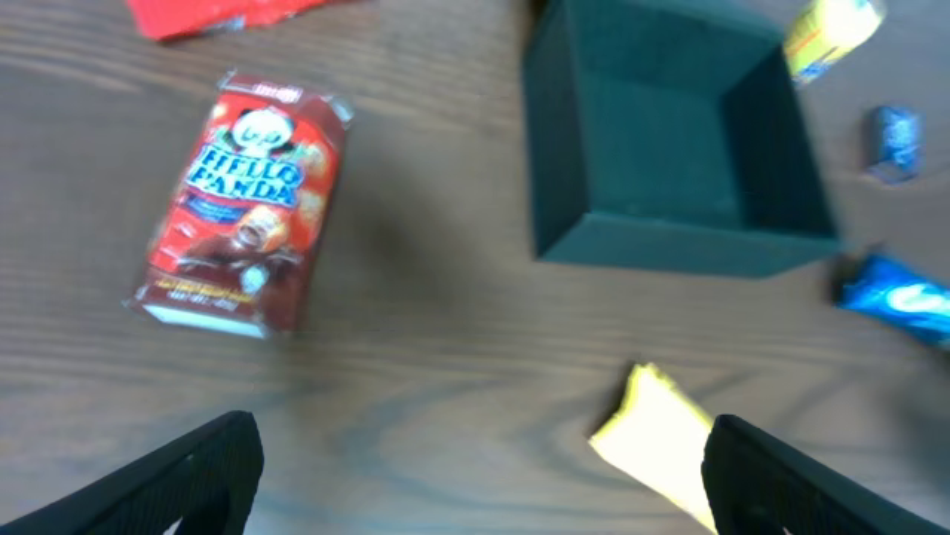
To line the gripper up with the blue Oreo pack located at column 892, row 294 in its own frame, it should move 331 millimeters to the right and 115 millimeters down.
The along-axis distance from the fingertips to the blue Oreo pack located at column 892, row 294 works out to 263 millimeters.
